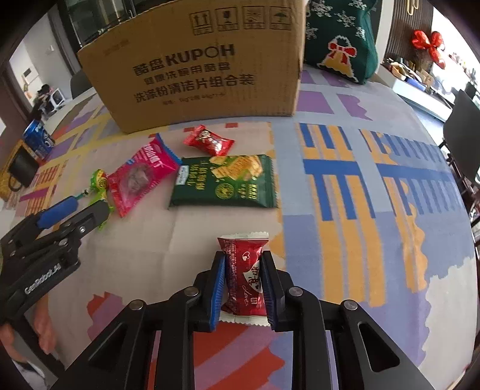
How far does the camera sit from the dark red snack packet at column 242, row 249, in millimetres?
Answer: 110 millimetres
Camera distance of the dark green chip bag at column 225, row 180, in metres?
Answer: 0.147 metres
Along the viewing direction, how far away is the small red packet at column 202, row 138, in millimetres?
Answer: 163 millimetres
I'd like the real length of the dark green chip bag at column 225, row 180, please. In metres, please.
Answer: 0.083 metres
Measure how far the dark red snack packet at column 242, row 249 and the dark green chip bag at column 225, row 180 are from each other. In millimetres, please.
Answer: 61 millimetres
